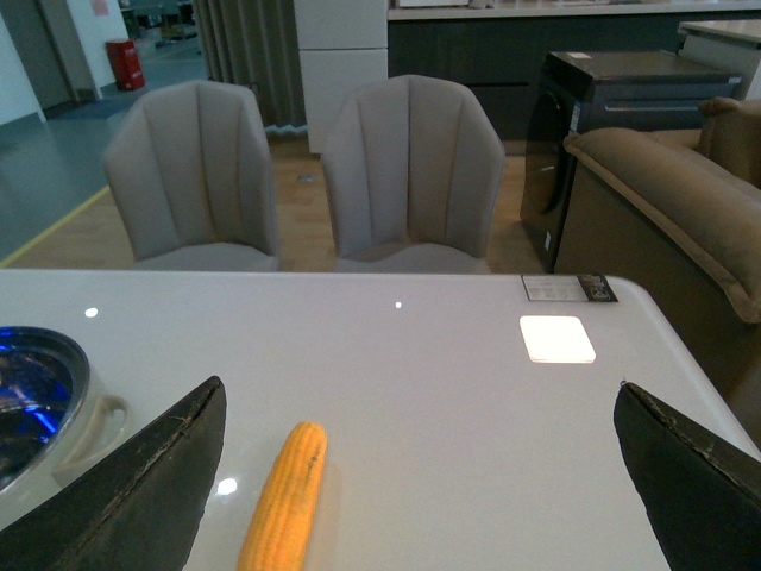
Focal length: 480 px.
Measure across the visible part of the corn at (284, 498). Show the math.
Physical span ≈ 4.5 cm
Endpoints: (262, 493), (315, 505)
Span in pixels = √((315 − 262)² + (505 − 493)²) = 54 px
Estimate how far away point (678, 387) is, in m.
0.58
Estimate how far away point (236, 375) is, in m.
0.60
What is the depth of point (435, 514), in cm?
43.9
